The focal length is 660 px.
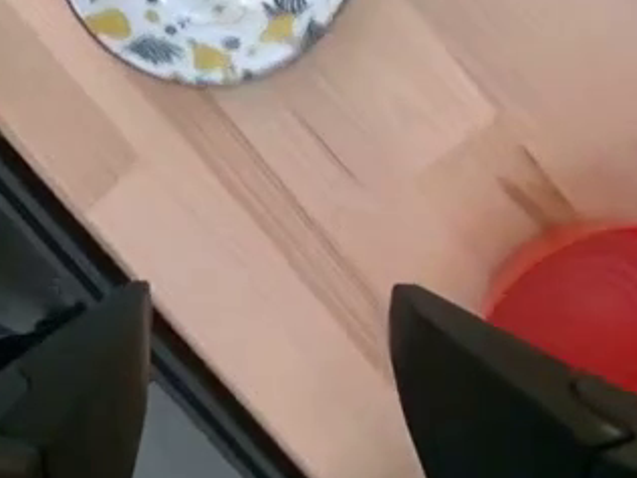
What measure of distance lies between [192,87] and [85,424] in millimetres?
261

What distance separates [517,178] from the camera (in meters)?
0.33

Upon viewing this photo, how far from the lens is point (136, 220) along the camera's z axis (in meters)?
0.32

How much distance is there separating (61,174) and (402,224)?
0.17 meters

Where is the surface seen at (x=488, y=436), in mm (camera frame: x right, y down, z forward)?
(19, 22, 78)

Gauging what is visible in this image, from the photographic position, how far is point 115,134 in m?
0.31

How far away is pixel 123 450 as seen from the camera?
0.08m

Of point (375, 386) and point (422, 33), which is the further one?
point (375, 386)

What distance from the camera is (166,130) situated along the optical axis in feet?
1.02

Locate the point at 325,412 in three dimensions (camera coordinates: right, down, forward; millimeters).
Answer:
(2, 91, 351)

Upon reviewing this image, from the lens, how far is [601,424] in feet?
0.22

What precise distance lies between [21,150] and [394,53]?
0.628ft

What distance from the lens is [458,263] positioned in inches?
13.23

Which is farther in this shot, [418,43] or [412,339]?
[418,43]

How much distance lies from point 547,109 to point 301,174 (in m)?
0.12

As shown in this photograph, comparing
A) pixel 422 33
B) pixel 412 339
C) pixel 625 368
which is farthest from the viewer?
pixel 625 368

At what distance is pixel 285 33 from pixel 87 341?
0.668 ft

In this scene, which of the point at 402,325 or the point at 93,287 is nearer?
the point at 402,325

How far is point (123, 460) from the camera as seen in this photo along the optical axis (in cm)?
7.6

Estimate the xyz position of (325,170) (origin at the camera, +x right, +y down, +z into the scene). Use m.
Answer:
(0.002, -0.033, 0.313)

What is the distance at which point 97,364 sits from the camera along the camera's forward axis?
0.228 ft

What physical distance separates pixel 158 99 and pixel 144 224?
0.06 meters

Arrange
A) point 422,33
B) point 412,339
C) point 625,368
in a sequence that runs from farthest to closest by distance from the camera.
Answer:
point 625,368
point 422,33
point 412,339
